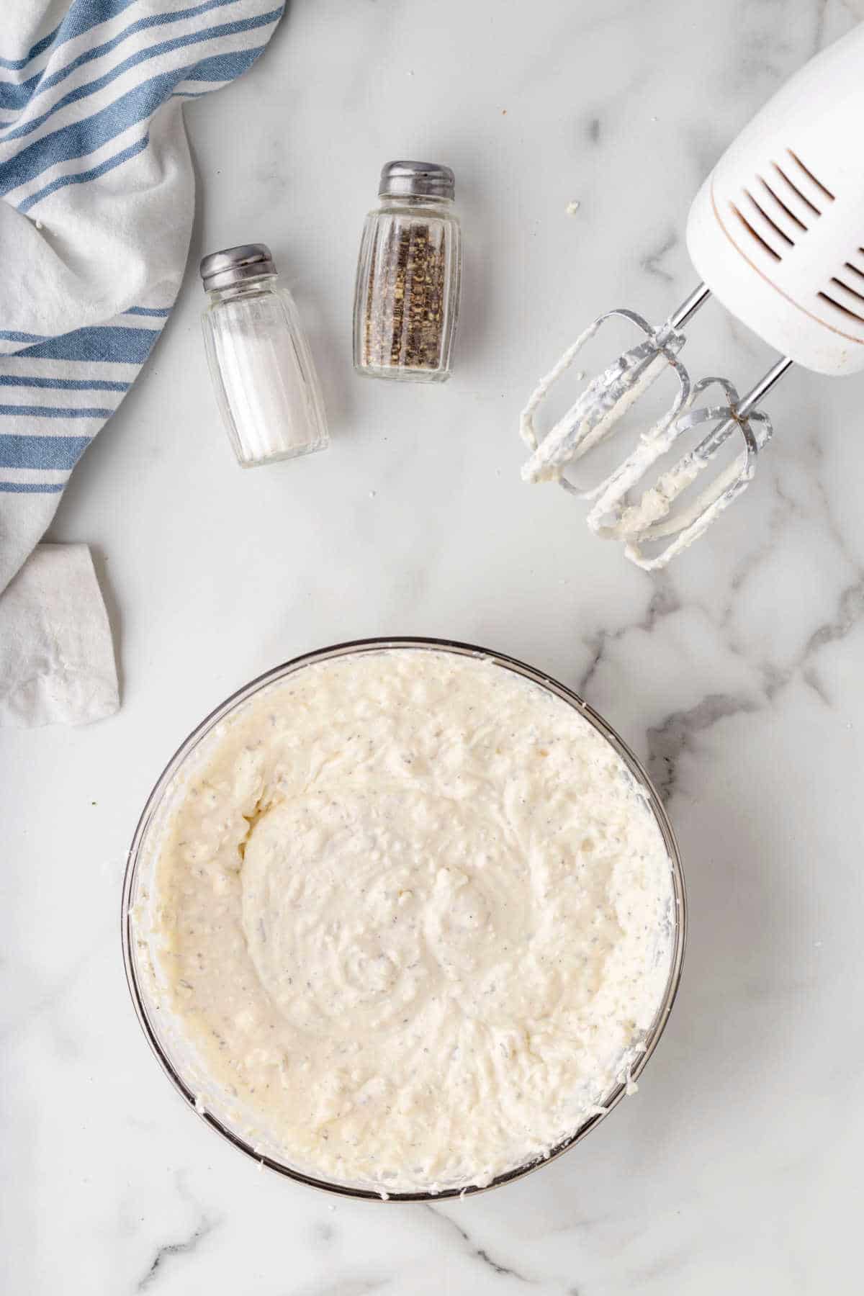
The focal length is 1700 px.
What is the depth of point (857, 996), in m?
0.790
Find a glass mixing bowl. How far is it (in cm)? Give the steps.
Location: (149, 972)
Endpoints: (129, 991), (666, 821)
Span in the image = √((666 − 129)² + (991 − 821)²) = 563 px
Actual span ≈ 24.8 cm
Depth = focal length × actual span / span in the image = 1700 × 24.8 / 563 = 74.9 cm
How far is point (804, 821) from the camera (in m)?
0.786
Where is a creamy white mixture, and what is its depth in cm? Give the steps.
Location: (411, 916)
Endpoints: (348, 656), (477, 1181)
Span in the image = √((477 − 348)² + (1181 − 656)²) = 541 px
Actual span ≈ 24.3 cm
Depth = focal length × actual span / span in the image = 1700 × 24.3 / 541 = 76.4 cm
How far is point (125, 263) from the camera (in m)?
0.753
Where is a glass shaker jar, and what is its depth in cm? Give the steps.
Location: (261, 358)
Endpoints: (232, 249), (284, 456)
Span in the image = √((284 − 232)² + (456 − 249)²) = 213 px
Actual span ≈ 9.5 cm
Depth = focal length × actual span / span in the image = 1700 × 9.5 / 213 = 75.8 cm
